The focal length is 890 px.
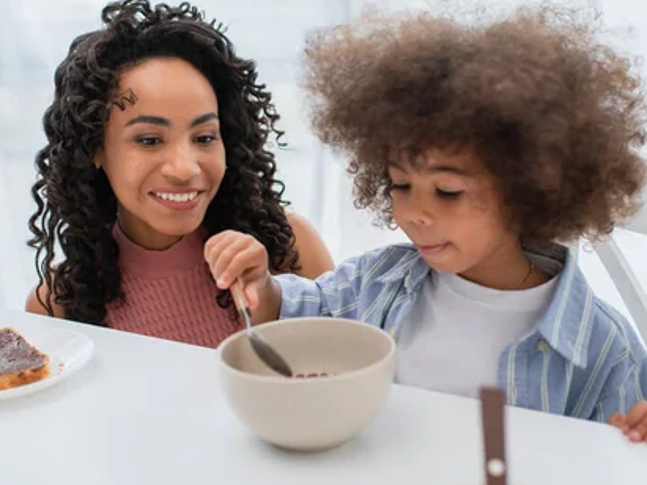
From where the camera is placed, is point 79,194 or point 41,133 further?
point 41,133

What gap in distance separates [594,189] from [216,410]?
1.53ft

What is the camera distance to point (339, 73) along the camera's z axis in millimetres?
1015

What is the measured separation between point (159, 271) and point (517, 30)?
2.45 ft

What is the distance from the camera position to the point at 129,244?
145 centimetres

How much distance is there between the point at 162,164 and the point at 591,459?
0.79m

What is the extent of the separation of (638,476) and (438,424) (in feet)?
0.55

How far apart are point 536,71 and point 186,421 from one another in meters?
0.47

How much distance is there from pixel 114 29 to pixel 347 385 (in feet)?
2.82

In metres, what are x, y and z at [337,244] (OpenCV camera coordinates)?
(0.04, 0.01, 2.32)

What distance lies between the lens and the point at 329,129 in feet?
3.44

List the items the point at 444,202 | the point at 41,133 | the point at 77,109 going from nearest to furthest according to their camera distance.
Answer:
the point at 444,202
the point at 77,109
the point at 41,133

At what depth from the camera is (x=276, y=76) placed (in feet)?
7.44

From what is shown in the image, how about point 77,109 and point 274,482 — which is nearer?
point 274,482

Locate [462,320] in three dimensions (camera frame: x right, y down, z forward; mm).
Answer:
(167, 94, 1066)

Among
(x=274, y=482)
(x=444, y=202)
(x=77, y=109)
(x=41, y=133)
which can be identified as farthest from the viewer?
(x=41, y=133)

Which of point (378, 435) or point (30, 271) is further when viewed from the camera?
point (30, 271)

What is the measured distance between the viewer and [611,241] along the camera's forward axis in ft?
3.83

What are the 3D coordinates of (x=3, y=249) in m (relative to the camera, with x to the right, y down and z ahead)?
(-0.87, 0.02, 2.47)

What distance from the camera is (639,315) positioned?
111 cm

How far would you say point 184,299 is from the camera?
1442 mm

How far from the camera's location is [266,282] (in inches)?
42.5

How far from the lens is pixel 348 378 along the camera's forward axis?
0.65 metres
